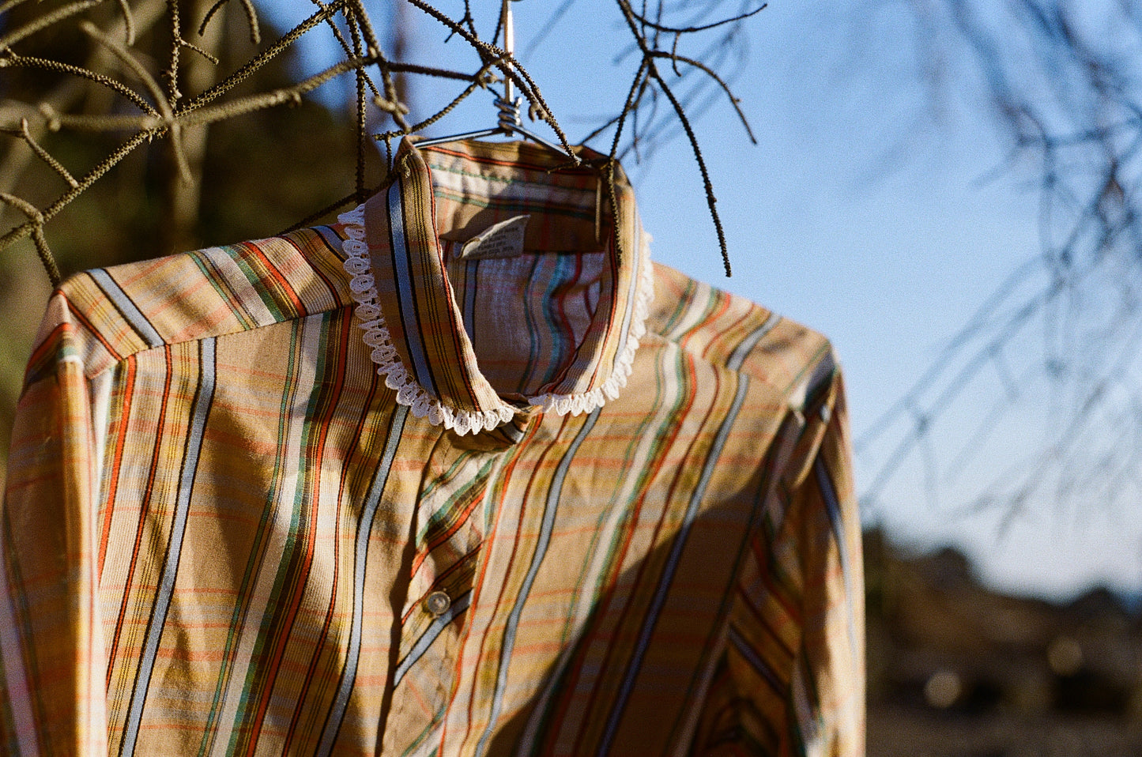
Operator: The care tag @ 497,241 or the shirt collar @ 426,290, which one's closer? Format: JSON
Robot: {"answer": "shirt collar"}
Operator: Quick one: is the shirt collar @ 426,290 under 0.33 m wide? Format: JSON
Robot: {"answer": true}
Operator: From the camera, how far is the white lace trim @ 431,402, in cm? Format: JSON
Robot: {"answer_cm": 59.2}
